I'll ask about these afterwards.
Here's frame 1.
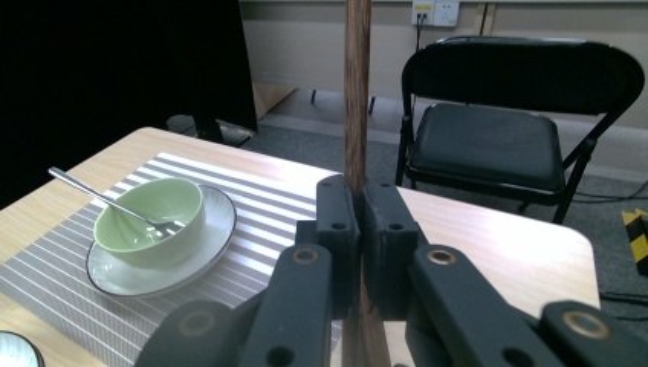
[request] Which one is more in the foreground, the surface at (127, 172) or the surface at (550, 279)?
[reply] The surface at (550, 279)
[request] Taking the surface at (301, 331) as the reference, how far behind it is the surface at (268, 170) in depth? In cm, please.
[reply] 49.3 cm
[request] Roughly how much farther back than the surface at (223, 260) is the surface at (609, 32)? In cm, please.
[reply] 69.4 cm
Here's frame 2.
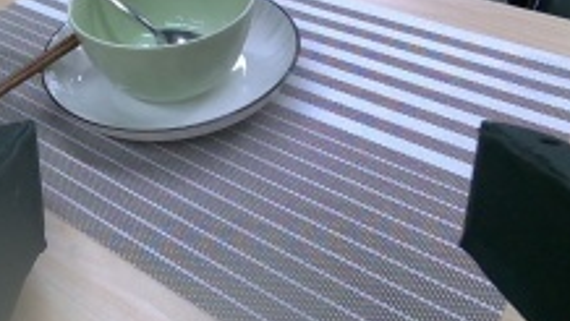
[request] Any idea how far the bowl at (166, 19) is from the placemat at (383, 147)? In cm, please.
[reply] 18.3 cm
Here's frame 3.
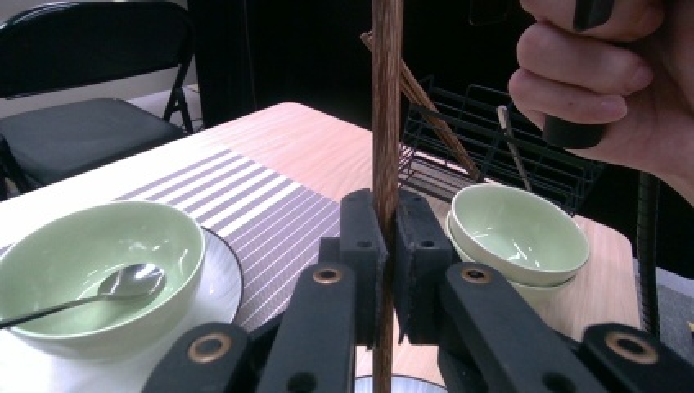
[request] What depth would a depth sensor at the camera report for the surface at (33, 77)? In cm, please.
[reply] 65.6 cm
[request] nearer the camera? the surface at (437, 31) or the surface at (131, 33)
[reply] The surface at (131, 33)
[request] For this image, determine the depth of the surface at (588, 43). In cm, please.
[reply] 12.9 cm
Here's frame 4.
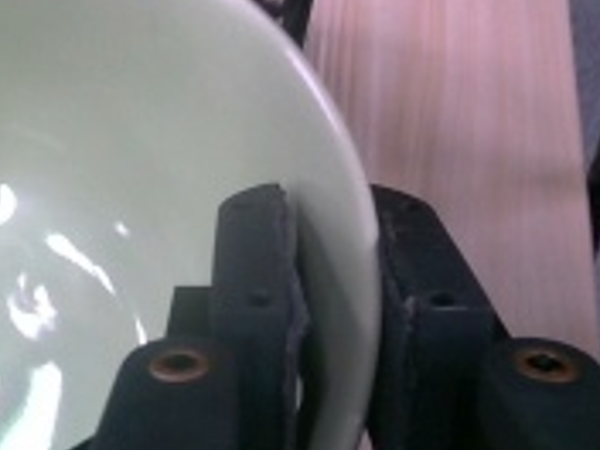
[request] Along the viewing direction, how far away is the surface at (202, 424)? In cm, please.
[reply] 6.2 cm
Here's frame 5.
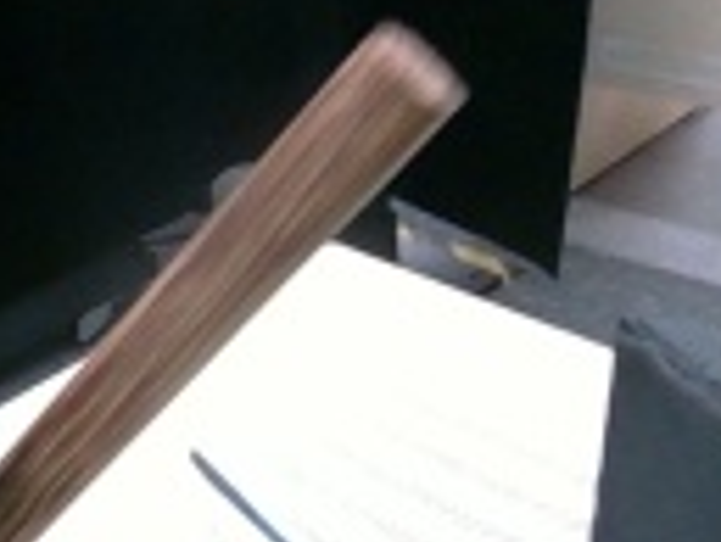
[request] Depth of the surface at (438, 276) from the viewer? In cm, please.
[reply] 184.2 cm
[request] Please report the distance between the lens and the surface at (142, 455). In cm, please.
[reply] 51.4 cm
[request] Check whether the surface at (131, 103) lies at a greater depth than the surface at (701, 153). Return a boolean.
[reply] False
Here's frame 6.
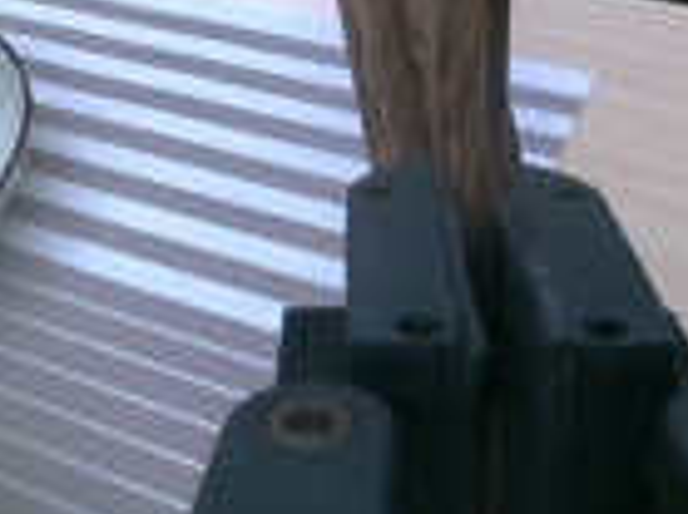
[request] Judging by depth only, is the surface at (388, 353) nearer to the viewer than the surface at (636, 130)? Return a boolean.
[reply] True
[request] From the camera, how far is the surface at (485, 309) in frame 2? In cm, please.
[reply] 28.9 cm
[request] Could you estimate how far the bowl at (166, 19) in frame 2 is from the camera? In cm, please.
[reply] 41.0 cm
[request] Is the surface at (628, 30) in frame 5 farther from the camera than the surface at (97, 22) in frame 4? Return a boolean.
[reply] True
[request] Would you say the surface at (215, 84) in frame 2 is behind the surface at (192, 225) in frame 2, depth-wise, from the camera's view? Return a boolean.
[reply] True
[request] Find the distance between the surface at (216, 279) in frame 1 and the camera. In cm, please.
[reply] 38.8 cm
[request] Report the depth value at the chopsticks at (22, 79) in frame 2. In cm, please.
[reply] 36.9 cm
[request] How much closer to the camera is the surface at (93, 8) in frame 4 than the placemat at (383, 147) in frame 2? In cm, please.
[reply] 22.3 cm
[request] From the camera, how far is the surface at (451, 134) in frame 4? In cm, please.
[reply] 23.9 cm
